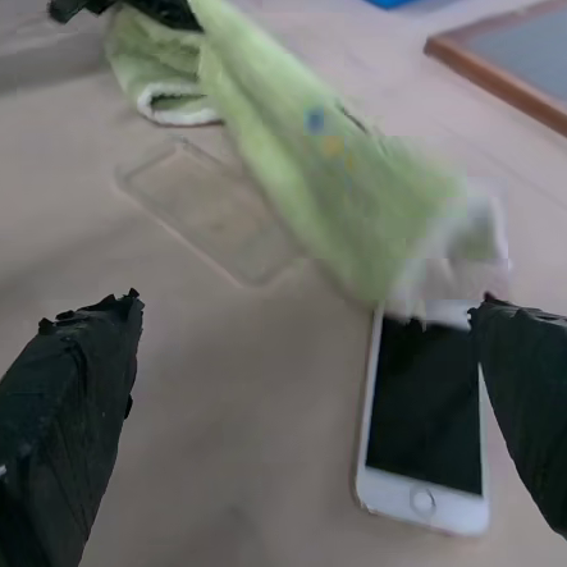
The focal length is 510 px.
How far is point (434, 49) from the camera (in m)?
0.436
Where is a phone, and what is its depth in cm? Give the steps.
Pixel: (424, 421)
Opposite edges: (415, 321), (422, 526)
Span in the image = sqrt((422 - 415)^2 + (526 - 321)^2) = 205 px
True span: about 9.4 cm
Depth = focal length * true span / span in the image = 510 * 9.4 / 205 = 23.4 cm
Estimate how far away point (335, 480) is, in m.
0.206
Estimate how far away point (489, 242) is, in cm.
24.7
